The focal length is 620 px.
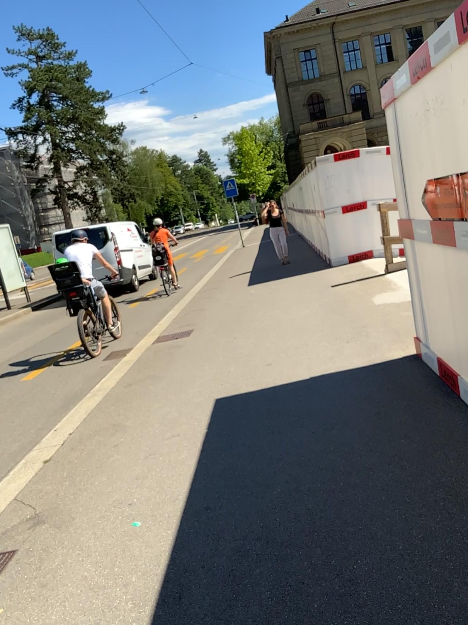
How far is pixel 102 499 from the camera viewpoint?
3628mm

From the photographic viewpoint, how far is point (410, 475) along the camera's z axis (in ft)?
9.94

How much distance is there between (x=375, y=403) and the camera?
416 cm

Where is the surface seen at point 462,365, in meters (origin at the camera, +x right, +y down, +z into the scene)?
(1.35, 0.32, 3.66)

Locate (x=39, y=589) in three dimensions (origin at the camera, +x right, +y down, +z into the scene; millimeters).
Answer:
(-864, 1228, 2758)

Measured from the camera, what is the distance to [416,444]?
339 centimetres

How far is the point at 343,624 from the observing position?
2.09 meters

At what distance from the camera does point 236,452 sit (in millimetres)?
3809

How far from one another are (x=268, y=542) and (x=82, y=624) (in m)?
0.82

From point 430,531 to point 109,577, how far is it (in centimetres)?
140

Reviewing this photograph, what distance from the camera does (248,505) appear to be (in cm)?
309

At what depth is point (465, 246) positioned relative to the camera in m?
3.19

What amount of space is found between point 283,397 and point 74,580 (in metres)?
2.28

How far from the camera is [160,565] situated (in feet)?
8.94

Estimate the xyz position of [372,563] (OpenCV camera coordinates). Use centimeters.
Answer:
(54, 97, 239)
